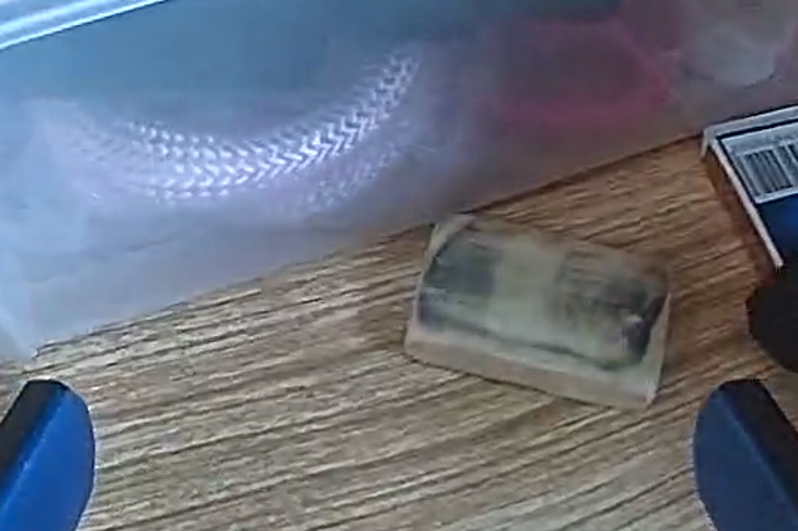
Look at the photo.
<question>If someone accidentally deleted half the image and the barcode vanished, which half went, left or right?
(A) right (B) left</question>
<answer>(A) right</answer>
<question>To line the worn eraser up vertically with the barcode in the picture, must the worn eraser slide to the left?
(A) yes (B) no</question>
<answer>(B) no</answer>
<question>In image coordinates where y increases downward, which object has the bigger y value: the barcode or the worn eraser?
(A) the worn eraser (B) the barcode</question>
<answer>(A) the worn eraser</answer>
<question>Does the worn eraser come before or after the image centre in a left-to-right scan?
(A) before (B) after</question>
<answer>(B) after</answer>
